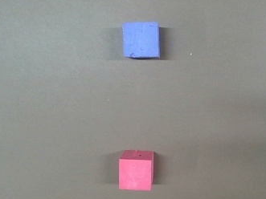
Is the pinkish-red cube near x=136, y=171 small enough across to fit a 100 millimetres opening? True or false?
true

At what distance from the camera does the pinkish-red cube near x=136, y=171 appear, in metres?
0.576 metres

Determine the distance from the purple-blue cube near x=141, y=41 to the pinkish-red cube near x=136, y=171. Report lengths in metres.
0.235 metres

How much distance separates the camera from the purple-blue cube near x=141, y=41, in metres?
0.539 metres

